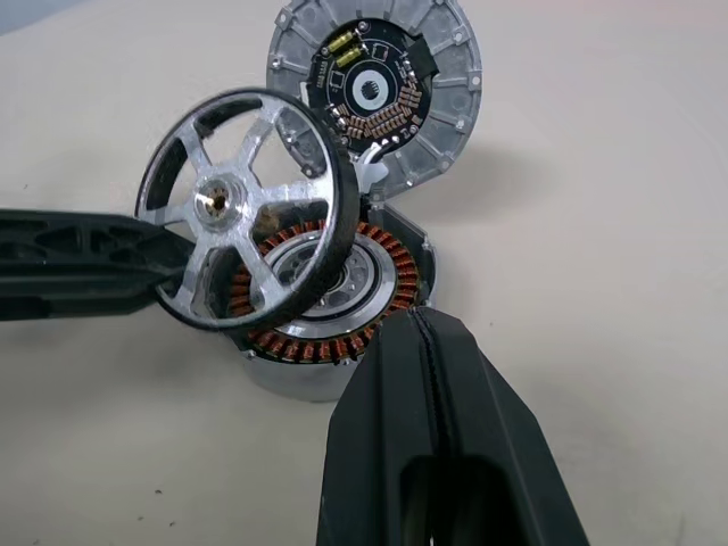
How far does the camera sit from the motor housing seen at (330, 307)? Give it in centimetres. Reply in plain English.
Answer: The motor housing seen at (330, 307) appears at a camera distance of 17.4 cm.
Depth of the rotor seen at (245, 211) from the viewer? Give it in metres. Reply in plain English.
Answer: Looking through the camera, the rotor seen at (245, 211) is about 0.160 m away.
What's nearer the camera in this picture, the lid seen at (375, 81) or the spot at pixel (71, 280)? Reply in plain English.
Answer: Checking the lid seen at (375, 81) against the spot at pixel (71, 280), the one with less depth is the spot at pixel (71, 280).
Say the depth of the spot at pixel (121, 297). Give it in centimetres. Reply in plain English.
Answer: The camera sees the spot at pixel (121, 297) at a depth of 14.3 cm.
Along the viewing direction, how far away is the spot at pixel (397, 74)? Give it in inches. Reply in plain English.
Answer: In camera coordinates, the spot at pixel (397, 74) has a depth of 7.3 in.
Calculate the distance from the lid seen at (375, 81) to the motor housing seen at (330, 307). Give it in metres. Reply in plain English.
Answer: Measured point to point, the lid seen at (375, 81) and the motor housing seen at (330, 307) are 0.097 m apart.
